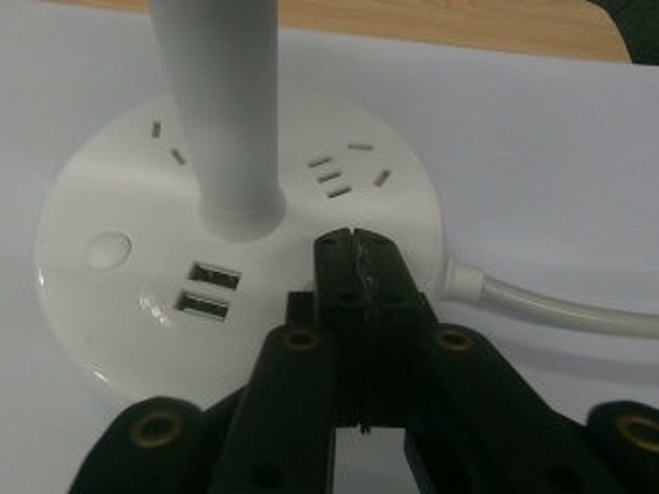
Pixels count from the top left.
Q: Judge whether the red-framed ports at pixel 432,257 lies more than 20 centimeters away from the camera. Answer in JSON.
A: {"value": null}
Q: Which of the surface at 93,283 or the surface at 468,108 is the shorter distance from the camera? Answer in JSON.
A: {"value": "surface at 93,283"}
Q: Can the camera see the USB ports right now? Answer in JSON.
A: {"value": true}
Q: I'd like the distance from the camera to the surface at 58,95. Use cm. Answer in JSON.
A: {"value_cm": 19.0}
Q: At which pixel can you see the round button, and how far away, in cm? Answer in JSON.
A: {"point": [106, 248], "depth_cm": 12.0}
